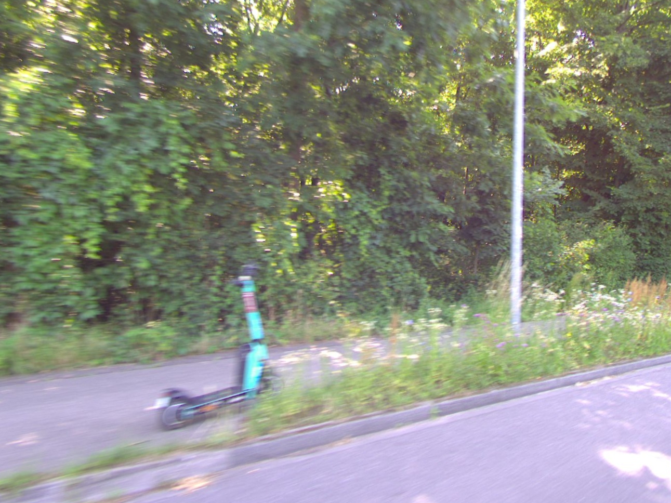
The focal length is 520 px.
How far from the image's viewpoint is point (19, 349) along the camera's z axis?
19.7 ft

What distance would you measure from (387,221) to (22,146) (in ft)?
20.3

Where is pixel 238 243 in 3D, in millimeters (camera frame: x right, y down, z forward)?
(-1598, -131, 8569)

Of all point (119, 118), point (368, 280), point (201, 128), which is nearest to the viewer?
point (119, 118)

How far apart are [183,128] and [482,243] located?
8971mm

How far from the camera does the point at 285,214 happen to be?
8.80 meters

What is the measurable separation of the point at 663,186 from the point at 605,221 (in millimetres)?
2026

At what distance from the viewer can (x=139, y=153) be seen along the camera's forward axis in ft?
22.8

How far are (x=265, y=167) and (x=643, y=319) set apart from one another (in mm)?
6249

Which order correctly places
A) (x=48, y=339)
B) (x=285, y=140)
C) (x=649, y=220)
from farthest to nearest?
(x=649, y=220) → (x=285, y=140) → (x=48, y=339)

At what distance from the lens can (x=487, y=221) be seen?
41.3 ft

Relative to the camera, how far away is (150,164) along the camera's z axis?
693 cm

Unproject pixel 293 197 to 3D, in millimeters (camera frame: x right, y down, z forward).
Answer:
(-720, -906, 8991)

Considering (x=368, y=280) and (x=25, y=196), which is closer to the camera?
(x=25, y=196)

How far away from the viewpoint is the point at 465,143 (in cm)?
1306

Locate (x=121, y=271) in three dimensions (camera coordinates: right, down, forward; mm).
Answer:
(-3072, 280, 7444)

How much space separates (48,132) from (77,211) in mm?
1020

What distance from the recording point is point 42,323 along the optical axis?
690cm

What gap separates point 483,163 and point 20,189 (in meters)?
8.52

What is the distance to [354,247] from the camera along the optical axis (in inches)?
395

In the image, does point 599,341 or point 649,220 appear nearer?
point 599,341

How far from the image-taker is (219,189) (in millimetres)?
8218
